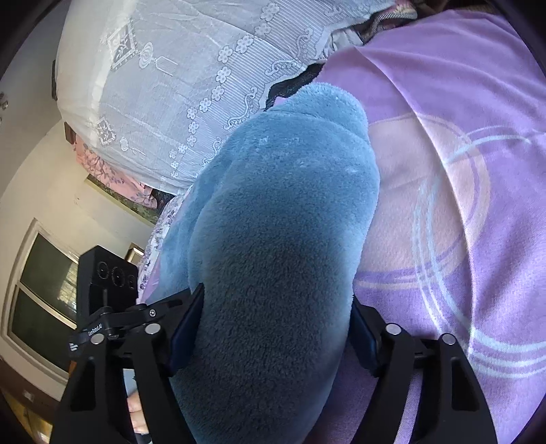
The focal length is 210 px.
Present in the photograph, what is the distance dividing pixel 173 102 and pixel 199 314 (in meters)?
0.68

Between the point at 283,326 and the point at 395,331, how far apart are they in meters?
0.05

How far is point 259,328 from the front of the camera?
0.08m

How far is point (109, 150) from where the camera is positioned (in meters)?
0.73

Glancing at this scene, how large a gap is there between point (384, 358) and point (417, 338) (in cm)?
2.1

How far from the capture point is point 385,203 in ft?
0.42

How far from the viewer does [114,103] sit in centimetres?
51.0

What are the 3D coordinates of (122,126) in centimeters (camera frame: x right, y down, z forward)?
(-60.6, -42.9, 60.5)

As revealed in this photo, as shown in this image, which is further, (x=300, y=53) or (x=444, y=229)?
(x=300, y=53)

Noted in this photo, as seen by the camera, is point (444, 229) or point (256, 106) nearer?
point (444, 229)

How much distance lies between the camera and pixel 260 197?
103 mm

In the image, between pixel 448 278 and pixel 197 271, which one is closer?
pixel 448 278

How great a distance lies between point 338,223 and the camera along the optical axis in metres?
0.10

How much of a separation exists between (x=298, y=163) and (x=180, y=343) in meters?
0.10

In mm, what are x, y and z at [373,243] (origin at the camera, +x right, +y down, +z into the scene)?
(61, 6, 120)

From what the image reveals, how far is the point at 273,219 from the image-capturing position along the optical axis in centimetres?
9.6

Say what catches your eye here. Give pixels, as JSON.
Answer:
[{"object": "white lace cover", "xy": [170, 85]}]

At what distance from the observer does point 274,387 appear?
6.8 cm
